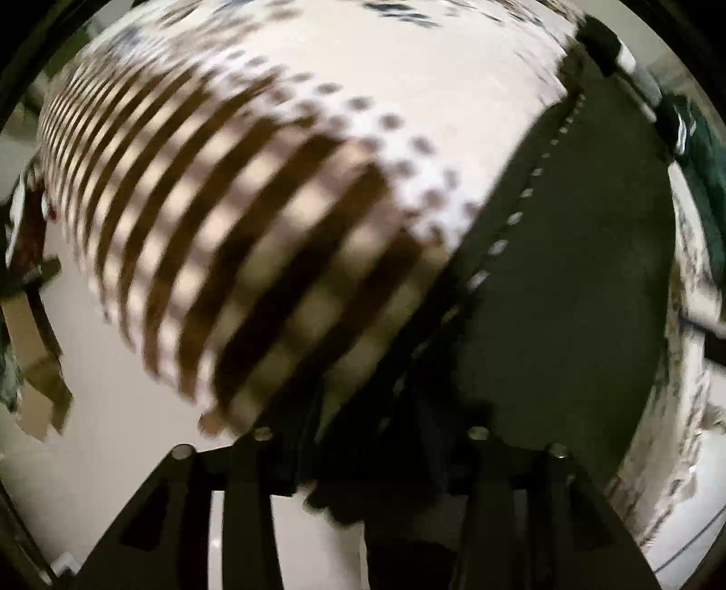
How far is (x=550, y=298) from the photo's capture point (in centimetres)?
12.2

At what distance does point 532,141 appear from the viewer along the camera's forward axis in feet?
0.410

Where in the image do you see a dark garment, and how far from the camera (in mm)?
[567, 295], 122 mm

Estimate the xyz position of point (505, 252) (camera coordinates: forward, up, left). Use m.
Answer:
(0.121, 0.028, -0.067)

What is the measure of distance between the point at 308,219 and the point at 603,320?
0.565 ft

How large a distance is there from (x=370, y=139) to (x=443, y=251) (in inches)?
2.38

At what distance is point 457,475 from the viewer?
67 millimetres

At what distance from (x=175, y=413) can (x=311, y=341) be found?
4.34 inches

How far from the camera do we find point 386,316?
0.378 ft

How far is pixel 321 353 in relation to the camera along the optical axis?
0.112 metres

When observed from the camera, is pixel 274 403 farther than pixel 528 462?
Yes

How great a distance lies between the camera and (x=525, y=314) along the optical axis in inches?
4.78

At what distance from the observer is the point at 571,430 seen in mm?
120

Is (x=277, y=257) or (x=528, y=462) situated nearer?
(x=528, y=462)

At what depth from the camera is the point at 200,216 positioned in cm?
10.0

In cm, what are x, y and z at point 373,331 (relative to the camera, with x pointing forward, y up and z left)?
(11.5, -0.9, -0.3)

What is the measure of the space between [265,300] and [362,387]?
5.5 centimetres

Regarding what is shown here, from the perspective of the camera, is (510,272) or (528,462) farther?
(510,272)

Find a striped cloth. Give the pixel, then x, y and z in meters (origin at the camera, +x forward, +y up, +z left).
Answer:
(254,254), at (0.104, 0.022, 0.045)
